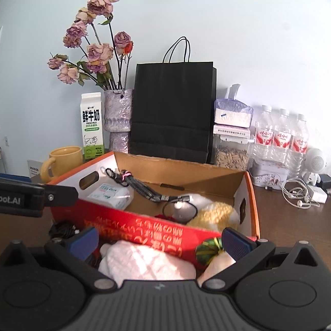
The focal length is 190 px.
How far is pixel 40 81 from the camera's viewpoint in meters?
0.855

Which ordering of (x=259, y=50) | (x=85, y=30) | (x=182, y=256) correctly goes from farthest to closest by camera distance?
1. (x=259, y=50)
2. (x=85, y=30)
3. (x=182, y=256)

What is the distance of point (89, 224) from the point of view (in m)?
0.257

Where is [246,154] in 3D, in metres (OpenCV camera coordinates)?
(0.226, -0.034, 0.497)

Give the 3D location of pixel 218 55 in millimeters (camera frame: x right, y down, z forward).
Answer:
(174, -367, 535)

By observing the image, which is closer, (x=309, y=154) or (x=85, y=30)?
(x=85, y=30)

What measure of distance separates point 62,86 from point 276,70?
0.936 m

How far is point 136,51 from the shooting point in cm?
62.2

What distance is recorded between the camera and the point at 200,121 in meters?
0.517

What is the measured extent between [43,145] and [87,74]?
647mm

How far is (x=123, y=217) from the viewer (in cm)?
22.6

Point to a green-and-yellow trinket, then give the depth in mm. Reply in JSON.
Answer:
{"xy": [207, 250], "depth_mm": 201}

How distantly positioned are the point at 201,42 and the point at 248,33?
166mm

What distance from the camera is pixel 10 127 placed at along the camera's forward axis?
3.644ft

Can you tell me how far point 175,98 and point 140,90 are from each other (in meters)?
0.119

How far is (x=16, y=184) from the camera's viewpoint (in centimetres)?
9.1

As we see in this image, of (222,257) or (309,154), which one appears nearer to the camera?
(222,257)

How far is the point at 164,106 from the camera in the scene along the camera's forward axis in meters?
0.552
